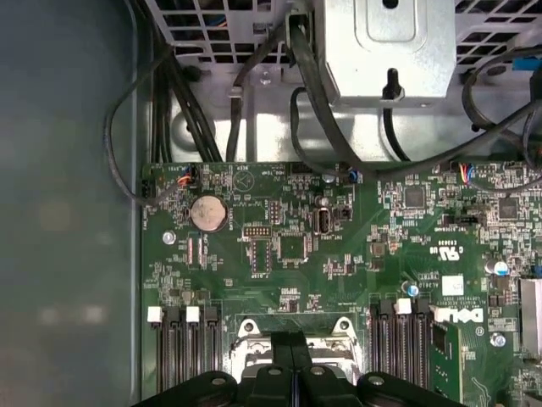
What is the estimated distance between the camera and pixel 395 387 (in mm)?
96

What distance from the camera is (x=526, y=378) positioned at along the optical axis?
0.198 m

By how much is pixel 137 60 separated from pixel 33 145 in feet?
0.361

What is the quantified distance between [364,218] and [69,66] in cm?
16.4

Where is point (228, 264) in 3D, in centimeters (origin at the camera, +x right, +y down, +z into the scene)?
(-2.4, 3.3, 19.7)

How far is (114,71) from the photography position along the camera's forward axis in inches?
6.60

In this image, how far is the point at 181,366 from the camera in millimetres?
191

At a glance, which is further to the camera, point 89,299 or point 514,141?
point 514,141

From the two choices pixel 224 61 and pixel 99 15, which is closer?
pixel 99 15

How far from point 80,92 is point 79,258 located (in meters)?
0.067

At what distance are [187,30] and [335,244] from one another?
0.465 ft

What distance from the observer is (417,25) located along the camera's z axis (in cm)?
12.1

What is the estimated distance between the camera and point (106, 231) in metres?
0.158

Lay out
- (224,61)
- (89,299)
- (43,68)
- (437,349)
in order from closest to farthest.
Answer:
(43,68), (89,299), (437,349), (224,61)

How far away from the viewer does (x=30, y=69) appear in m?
0.105

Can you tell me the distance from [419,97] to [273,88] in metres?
0.114

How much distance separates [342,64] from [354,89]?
10 mm

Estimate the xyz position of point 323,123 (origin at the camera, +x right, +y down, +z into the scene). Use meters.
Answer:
(0.022, -0.034, 0.138)

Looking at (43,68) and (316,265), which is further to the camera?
(316,265)

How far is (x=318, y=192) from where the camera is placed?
200mm

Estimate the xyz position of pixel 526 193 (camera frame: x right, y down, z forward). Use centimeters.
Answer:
(15.7, -0.8, 20.3)

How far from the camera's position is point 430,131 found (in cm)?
21.6

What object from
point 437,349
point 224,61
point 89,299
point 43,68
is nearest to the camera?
point 43,68
